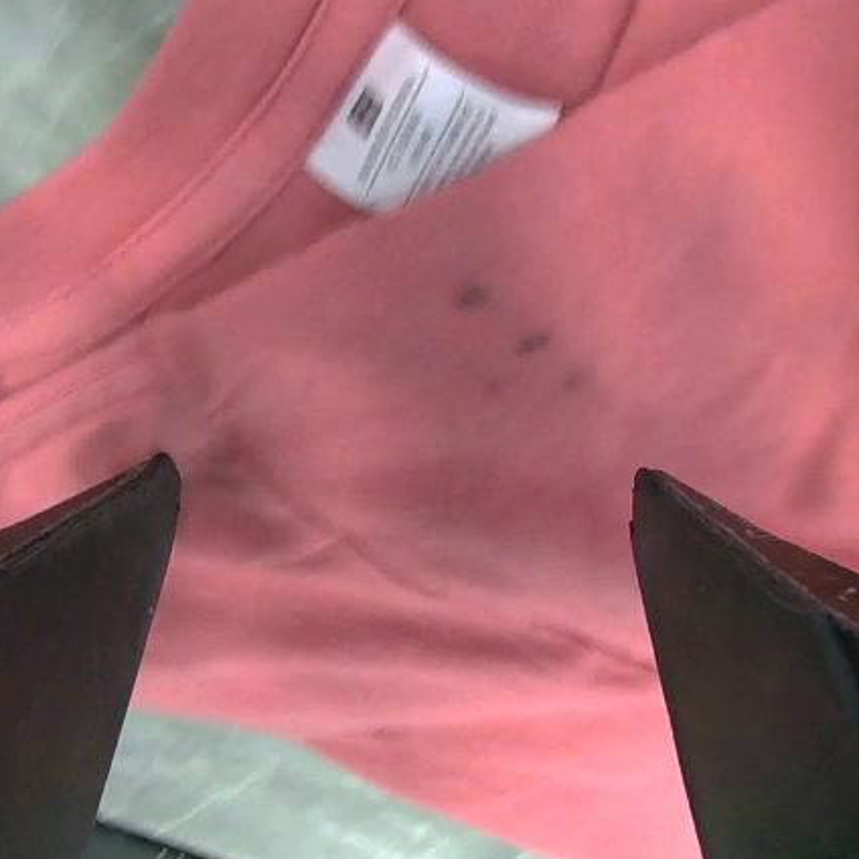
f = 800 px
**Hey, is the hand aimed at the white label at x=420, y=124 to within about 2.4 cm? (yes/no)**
no

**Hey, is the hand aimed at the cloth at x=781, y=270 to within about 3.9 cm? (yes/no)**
no

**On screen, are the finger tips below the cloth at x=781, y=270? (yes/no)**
yes

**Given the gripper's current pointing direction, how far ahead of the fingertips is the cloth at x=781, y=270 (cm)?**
2.9 cm

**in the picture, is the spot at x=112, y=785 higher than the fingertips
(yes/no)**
no

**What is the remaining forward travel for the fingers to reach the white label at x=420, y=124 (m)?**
0.030 m

